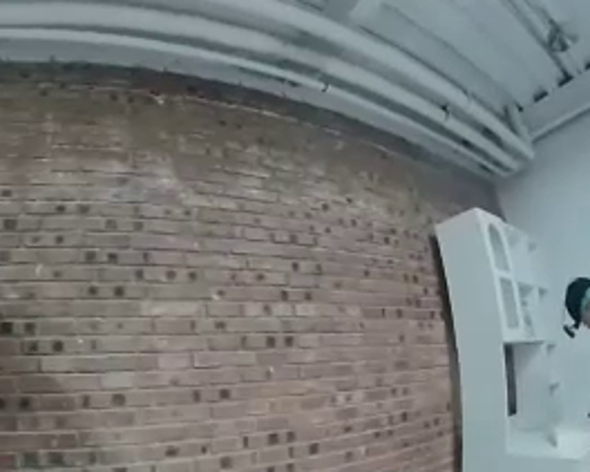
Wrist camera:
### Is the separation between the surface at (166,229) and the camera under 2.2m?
Yes.

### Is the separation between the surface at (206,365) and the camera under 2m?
Yes.

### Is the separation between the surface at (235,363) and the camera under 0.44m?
No.

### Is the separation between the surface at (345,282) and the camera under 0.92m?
No.

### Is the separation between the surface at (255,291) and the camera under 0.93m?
No.

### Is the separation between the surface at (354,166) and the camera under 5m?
Yes.

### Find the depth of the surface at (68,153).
About 1.055m.

